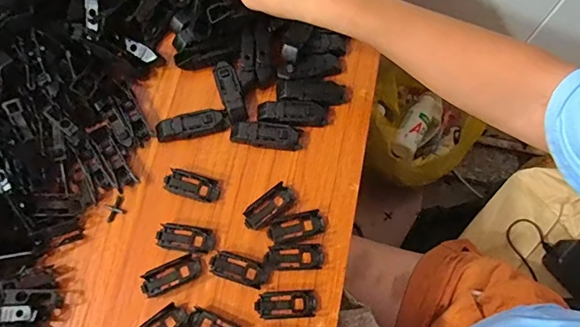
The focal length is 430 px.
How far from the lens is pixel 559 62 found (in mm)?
317

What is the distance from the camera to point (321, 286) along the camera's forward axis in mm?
373

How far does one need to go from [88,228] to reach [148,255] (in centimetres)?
6.1

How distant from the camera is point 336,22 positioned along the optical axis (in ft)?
1.14

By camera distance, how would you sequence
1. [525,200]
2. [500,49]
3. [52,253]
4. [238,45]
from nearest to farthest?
[500,49] < [52,253] < [238,45] < [525,200]

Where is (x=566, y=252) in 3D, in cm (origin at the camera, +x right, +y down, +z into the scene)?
(42.9, 13.8, 67.2)

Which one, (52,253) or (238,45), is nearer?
(52,253)

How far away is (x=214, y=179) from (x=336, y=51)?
17.6 centimetres

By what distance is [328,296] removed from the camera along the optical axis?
371 millimetres

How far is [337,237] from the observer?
388mm

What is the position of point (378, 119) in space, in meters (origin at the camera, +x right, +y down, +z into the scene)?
(0.172, -0.085, 0.845)

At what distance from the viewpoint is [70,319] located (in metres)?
0.36

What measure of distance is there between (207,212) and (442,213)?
0.68m

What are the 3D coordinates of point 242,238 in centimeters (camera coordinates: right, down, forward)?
(-4.2, 6.6, 38.6)

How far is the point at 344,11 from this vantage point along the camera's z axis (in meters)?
0.34

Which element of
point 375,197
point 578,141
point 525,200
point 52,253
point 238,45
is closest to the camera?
point 578,141

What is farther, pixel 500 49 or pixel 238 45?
pixel 238 45

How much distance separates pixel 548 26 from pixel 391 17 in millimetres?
536

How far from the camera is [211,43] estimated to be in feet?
1.43

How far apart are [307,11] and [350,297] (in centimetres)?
33.2

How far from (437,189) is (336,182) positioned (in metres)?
0.70

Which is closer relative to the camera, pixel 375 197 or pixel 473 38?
pixel 473 38

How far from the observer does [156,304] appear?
1.192 ft
